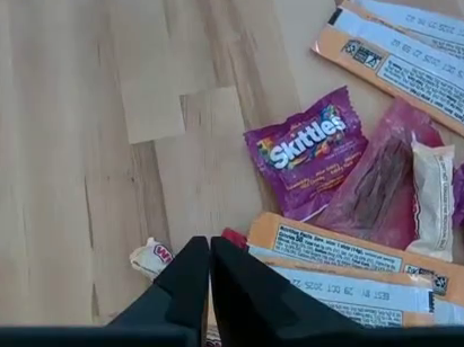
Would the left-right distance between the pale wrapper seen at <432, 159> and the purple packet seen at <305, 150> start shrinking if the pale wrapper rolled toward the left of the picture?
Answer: Yes
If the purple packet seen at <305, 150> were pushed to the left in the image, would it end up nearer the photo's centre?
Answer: Yes
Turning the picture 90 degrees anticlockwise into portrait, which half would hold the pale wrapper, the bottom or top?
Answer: Top
